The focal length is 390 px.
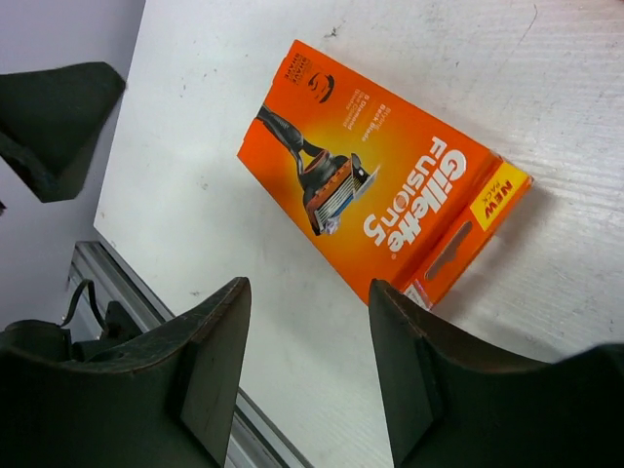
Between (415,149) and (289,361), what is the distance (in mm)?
175

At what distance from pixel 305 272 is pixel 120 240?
355 mm

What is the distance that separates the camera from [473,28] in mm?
211

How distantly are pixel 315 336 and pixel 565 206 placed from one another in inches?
6.65

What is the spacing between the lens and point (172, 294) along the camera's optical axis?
0.410m

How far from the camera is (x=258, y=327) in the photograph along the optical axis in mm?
308

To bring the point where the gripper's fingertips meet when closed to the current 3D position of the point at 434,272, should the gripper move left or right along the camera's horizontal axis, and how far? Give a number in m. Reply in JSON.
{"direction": "right", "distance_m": 0.064}

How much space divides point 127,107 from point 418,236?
515 mm

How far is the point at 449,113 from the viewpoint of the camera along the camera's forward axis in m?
0.215

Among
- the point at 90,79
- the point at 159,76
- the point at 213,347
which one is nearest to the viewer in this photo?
the point at 213,347

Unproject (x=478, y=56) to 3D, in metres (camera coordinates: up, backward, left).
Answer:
(0.096, -0.207, -0.092)

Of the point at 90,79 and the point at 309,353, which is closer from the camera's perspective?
the point at 90,79

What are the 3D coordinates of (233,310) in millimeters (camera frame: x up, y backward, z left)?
(-24, -120, 24)

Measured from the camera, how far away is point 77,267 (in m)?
0.628

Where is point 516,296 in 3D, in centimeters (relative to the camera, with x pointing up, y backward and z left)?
(-3.1, -18.3, -9.9)

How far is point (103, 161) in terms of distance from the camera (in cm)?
62.1

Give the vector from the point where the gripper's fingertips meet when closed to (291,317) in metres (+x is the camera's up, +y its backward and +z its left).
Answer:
(-0.044, -0.135, 0.011)

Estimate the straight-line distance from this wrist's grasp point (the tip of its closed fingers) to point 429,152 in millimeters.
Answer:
97

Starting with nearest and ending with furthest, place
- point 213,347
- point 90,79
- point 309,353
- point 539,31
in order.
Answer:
point 213,347, point 90,79, point 539,31, point 309,353

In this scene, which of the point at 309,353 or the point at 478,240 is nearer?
the point at 478,240

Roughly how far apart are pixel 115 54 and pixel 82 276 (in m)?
0.350

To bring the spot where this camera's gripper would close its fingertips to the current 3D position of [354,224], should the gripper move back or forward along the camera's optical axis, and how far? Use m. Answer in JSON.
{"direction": "forward", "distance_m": 0.073}

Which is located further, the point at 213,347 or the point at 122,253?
the point at 122,253

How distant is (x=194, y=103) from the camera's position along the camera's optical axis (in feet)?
1.368

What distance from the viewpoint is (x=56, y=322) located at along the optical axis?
0.660m

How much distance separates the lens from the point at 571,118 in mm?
174

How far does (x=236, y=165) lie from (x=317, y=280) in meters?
0.144
